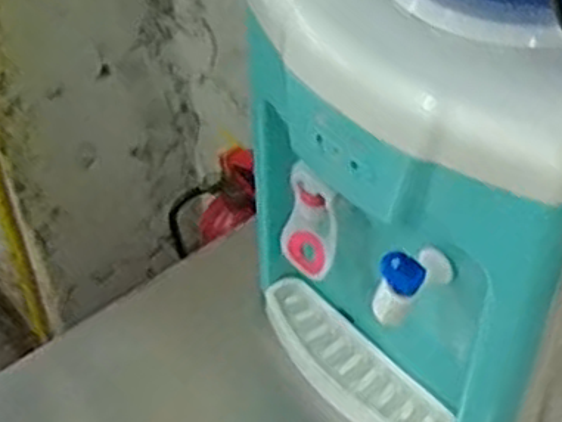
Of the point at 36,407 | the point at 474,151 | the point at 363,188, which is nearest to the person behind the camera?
the point at 474,151

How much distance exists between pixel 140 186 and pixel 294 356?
76.2cm

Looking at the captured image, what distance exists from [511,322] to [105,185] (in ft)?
3.142

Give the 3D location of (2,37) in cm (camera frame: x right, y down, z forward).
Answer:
(-35.2, -22.1, 118.3)

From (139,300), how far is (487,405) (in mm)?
344

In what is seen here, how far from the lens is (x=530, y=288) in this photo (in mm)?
565

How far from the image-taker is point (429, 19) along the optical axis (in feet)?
1.906

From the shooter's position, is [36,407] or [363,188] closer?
[363,188]

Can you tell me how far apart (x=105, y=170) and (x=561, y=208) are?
1.031 metres

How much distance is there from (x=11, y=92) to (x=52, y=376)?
0.578 meters

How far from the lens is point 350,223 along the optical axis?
0.703 metres

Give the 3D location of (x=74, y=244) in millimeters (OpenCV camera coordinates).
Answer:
(-326, 51, 1487)

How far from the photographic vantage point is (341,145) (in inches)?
22.06

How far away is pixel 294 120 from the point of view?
0.584 metres

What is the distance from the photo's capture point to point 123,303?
85.4cm

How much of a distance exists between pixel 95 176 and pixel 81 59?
0.687 ft

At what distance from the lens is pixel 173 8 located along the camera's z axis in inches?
50.52

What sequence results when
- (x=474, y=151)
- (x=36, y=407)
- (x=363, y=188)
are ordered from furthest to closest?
1. (x=36, y=407)
2. (x=363, y=188)
3. (x=474, y=151)

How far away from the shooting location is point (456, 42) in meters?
0.599

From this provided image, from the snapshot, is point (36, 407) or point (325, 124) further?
point (36, 407)

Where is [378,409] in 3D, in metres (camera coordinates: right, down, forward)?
(0.081, 0.164, 0.756)

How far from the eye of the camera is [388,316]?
62.0 centimetres
